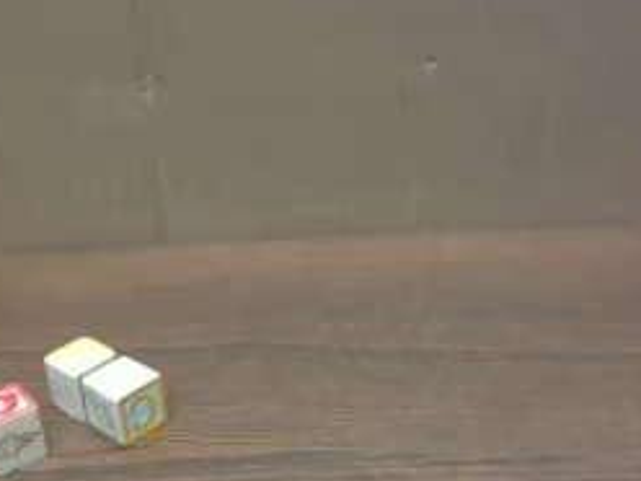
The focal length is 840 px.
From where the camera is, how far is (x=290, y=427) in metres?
0.425

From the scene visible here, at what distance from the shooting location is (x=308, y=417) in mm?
432

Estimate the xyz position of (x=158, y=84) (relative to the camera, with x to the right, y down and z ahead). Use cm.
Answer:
(-11.6, -11.3, 60.0)

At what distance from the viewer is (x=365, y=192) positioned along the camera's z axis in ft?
2.055

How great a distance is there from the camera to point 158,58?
594 mm

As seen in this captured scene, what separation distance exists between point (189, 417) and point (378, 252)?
0.224 m

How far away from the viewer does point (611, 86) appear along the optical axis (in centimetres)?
59.4

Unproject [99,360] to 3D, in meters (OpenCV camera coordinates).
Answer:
(-0.116, 0.064, 0.430)

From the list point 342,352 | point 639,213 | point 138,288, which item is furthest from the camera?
point 639,213

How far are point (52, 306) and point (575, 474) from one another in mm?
338

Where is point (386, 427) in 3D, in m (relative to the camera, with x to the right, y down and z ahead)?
(0.030, 0.092, 0.425)

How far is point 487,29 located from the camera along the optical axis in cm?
58.3

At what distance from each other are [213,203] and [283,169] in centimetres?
5.8

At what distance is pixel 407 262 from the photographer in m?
0.593

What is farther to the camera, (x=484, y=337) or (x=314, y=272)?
(x=314, y=272)

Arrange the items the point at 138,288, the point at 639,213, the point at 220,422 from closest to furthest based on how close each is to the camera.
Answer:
the point at 220,422 → the point at 138,288 → the point at 639,213

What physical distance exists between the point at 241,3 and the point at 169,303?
209 mm

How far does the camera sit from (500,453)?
405mm

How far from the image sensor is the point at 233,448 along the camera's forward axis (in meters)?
0.410

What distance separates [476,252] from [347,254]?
0.277 ft

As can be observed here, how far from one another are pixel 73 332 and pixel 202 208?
156mm

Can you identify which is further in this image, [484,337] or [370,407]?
[484,337]

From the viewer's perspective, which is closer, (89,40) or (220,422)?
(220,422)
